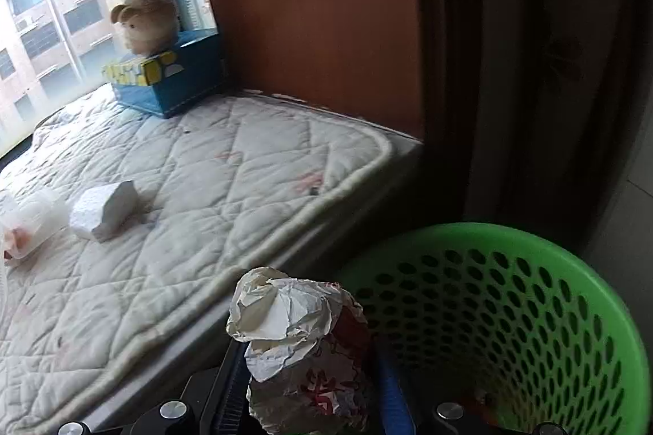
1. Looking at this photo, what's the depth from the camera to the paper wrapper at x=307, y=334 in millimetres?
97 mm
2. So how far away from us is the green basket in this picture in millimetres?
322 mm
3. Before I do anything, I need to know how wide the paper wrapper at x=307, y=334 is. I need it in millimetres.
38 mm
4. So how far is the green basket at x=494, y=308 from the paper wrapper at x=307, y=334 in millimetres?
296 mm
